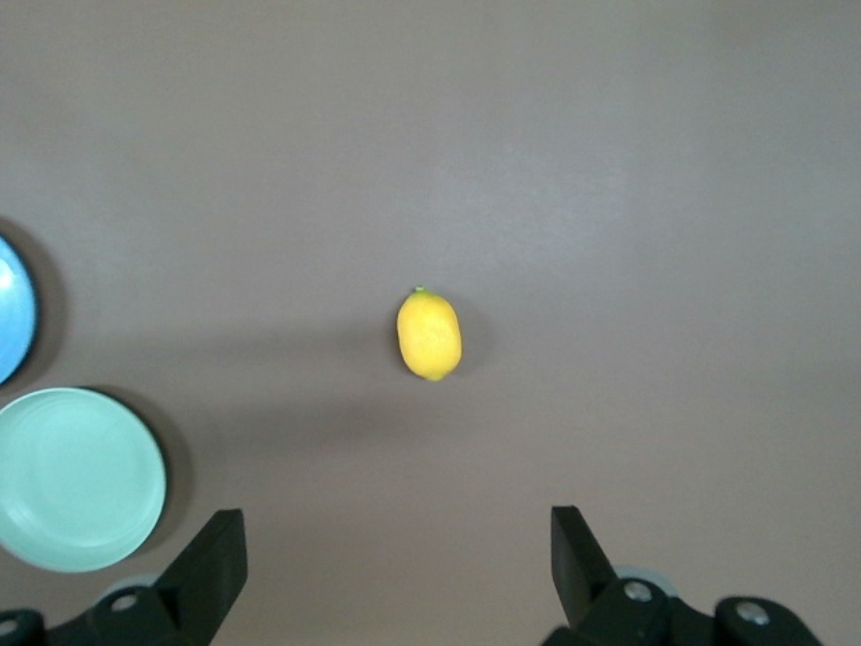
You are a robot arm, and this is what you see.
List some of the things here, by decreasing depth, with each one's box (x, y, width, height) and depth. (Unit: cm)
1. mint green plate: [0, 388, 167, 184], 56.0 cm
2. blue plate: [0, 237, 36, 147], 53.2 cm
3. yellow lemon: [397, 287, 64, 94], 48.9 cm

